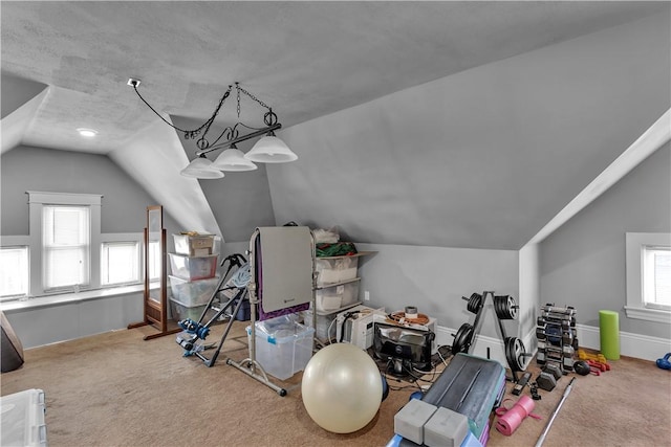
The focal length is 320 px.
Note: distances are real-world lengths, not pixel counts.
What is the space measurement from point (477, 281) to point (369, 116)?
2.25 meters

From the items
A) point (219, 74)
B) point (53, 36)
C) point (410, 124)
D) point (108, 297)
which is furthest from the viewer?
point (108, 297)

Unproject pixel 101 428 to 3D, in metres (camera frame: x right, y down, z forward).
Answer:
(-1.78, 1.56, 2.45)

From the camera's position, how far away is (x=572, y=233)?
3943 mm

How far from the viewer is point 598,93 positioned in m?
2.07

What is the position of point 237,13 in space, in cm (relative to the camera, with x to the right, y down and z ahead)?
(-50, -107, 163)

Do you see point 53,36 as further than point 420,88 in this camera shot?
No

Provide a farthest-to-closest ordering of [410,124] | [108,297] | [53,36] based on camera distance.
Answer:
[108,297] > [410,124] > [53,36]

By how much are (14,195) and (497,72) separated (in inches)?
218

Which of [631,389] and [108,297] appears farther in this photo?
[108,297]

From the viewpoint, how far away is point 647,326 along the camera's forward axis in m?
3.55

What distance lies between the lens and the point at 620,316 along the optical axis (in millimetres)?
3699

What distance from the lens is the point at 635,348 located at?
360 centimetres

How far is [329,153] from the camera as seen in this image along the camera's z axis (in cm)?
365

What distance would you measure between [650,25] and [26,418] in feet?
14.3

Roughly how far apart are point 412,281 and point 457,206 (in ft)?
4.21

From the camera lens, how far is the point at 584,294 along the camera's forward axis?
3900 mm

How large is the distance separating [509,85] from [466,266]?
7.11ft

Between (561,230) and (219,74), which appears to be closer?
(219,74)

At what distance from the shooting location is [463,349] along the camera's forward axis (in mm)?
3197

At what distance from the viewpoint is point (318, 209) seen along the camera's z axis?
4.71 m

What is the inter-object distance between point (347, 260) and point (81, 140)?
12.1 ft

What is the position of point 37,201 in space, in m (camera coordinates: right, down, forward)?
(-3.88, -0.29, 4.19)
